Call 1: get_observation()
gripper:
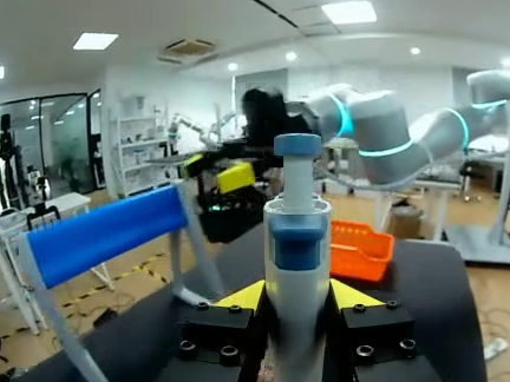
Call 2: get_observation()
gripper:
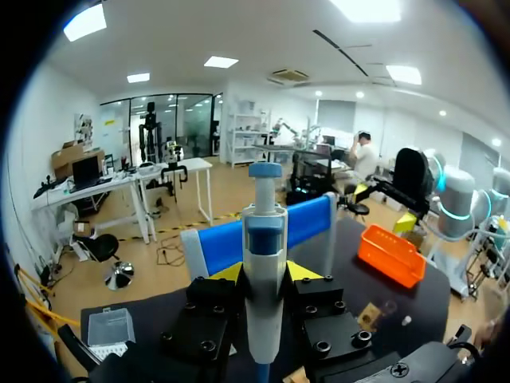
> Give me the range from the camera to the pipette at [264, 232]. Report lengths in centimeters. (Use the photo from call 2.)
9
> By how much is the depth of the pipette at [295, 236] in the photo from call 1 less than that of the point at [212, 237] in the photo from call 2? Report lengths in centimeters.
11
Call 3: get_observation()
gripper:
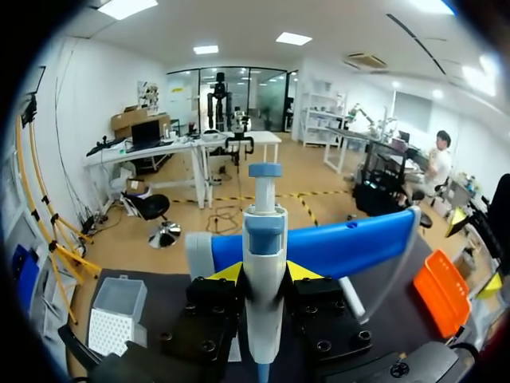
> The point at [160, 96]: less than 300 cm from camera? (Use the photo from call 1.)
Nope.
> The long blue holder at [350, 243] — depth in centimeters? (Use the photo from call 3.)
15
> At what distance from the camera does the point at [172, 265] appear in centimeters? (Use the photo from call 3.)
121
